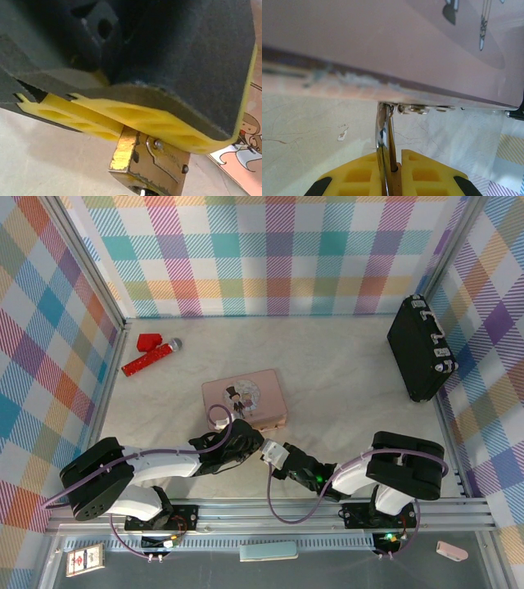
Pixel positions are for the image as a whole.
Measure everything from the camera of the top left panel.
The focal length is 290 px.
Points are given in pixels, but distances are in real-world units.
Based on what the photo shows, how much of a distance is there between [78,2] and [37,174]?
4.48 inches

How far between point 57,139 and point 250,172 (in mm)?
101

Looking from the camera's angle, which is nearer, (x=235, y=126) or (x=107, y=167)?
(x=235, y=126)

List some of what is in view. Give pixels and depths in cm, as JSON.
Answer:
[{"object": "padlock", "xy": [148, 163], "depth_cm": 8.1}]

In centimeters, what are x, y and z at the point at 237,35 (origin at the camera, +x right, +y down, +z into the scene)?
(2.6, -1.5, 7.1)

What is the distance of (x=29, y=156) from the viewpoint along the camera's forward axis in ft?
0.457

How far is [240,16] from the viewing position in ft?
0.240

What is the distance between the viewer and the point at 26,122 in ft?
0.490

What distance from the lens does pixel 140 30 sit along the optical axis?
0.051 m

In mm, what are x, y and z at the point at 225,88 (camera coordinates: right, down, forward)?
(21, -2, 65)

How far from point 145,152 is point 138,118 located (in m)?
0.020

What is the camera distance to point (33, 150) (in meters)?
0.142

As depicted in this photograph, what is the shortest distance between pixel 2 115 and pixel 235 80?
11.9 cm

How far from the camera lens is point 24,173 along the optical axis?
0.438 ft

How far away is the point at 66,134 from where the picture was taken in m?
0.152

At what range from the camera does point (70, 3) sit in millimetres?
37

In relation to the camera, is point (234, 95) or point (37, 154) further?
point (37, 154)

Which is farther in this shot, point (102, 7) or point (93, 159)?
point (93, 159)
